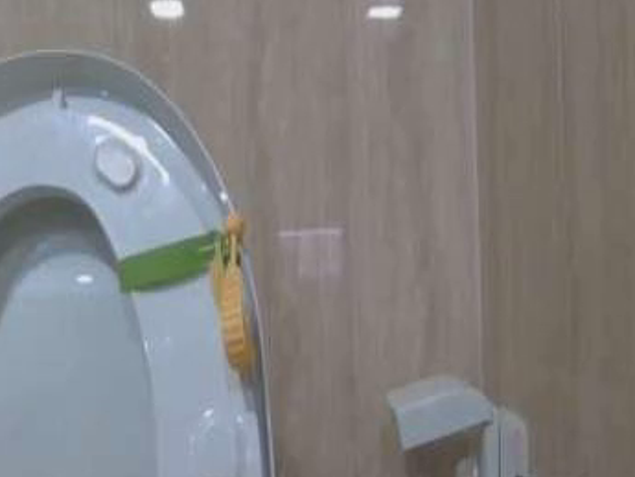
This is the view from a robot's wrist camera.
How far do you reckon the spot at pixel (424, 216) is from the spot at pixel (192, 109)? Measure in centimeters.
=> Approximately 33.0 centimeters.
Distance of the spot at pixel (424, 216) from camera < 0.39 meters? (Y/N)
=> N
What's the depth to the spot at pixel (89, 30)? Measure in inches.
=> Looks like 32.4 inches.
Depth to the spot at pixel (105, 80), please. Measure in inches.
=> Maybe 23.2 inches.
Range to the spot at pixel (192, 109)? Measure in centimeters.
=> Roughly 82.2 centimeters from the viewpoint.
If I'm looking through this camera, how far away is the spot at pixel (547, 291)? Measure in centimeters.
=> 65.9 centimeters from the camera.
